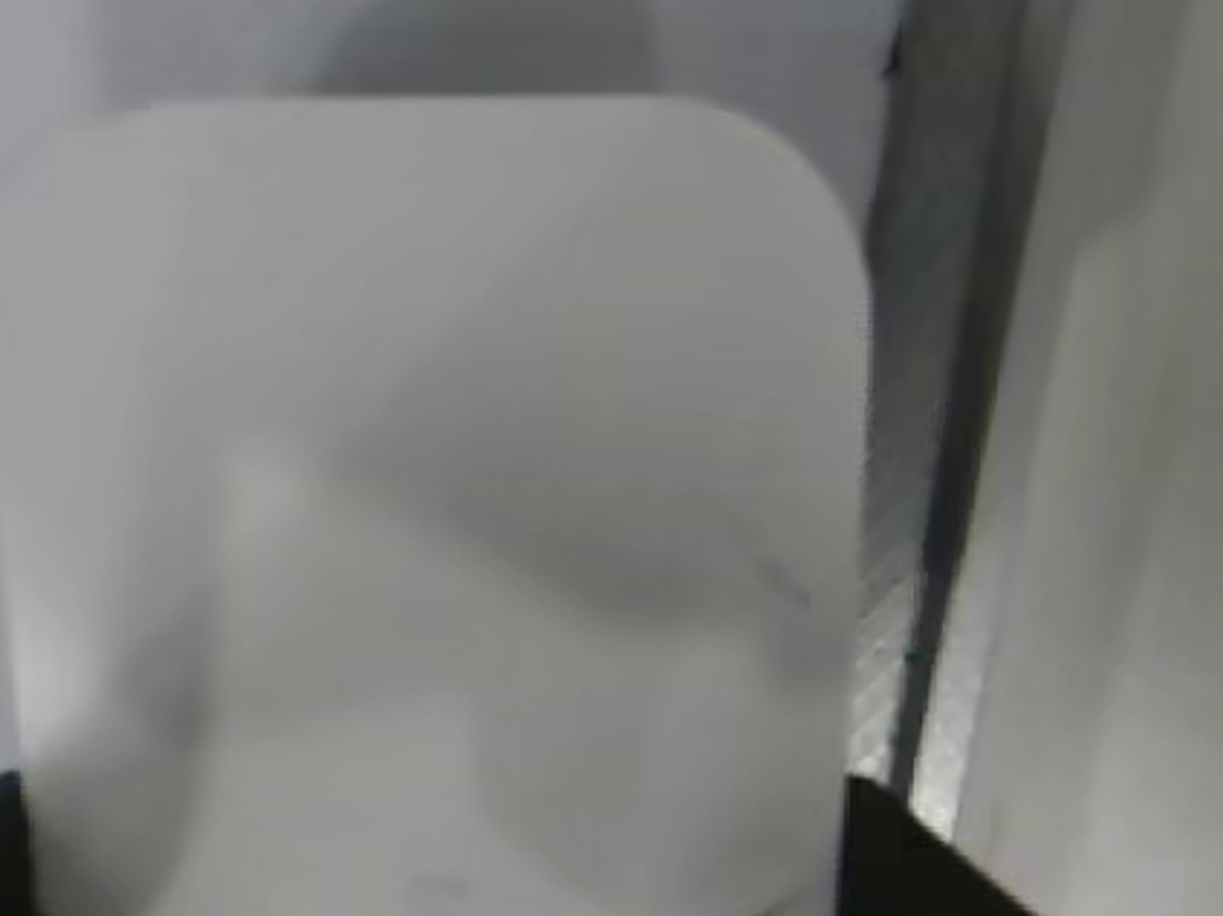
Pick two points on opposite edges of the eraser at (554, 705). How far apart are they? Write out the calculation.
Real size ≈ 6.0 cm
Edge pixels: (18, 705), (845, 705)
Size in pixels = 845 - 18 = 827 px
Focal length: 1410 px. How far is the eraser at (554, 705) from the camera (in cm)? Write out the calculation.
Distance = focal length * real size / size in pixels = 1410 * 6.0 / 827 = 10.2 cm
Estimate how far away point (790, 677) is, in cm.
10.2
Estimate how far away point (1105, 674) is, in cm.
15.2
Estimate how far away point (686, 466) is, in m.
0.10
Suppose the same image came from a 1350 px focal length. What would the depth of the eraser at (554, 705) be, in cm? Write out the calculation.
Distance = focal length * real size / size in pixels = 1350 * 6.0 / 827 = 9.8 cm
